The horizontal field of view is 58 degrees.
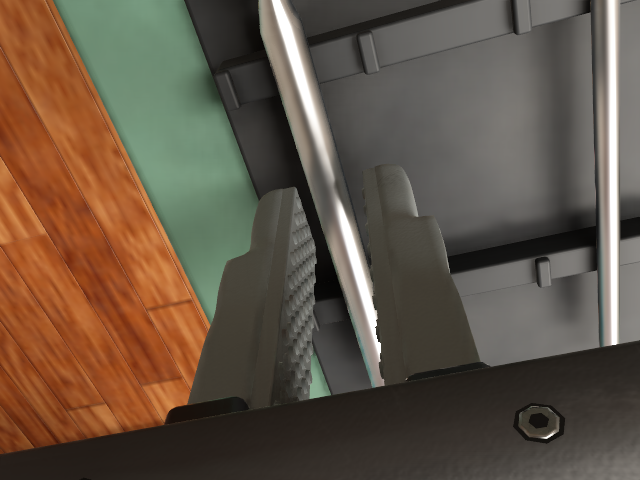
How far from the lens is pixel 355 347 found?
0.672ft

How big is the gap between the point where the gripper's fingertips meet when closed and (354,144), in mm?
23

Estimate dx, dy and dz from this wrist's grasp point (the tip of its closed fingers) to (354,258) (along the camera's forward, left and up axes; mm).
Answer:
(9, -5, -13)

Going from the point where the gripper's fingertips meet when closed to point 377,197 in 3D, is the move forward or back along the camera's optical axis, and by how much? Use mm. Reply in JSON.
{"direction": "back", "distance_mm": 21}

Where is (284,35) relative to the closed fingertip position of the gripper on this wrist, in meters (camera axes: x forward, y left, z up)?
(-0.023, 0.013, 0.038)

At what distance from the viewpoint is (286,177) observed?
0.170 m

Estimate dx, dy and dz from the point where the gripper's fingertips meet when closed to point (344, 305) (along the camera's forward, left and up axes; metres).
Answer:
(0.030, -0.003, -0.029)

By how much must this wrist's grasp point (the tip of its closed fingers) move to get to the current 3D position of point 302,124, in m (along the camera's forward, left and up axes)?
(-0.012, 0.009, 0.020)

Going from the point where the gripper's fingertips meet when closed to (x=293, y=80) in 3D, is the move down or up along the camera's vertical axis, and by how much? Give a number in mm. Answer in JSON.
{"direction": "up", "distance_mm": 29}

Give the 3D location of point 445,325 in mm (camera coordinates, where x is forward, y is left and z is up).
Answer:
(90, -19, -13)

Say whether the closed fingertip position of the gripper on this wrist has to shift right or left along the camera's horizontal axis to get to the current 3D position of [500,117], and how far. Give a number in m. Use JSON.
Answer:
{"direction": "right", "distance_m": 0.045}

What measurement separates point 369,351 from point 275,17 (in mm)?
102

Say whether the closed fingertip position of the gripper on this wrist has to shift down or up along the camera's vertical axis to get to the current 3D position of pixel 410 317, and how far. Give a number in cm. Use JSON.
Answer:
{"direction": "down", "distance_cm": 2.0}

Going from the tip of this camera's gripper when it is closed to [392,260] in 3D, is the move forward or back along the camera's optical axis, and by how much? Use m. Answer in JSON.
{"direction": "back", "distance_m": 0.044}

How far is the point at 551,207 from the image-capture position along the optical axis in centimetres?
17.3

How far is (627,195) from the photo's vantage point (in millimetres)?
171

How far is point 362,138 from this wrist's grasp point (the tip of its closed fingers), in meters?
0.024

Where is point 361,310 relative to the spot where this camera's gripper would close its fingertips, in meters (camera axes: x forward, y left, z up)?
(0.018, -0.008, -0.029)
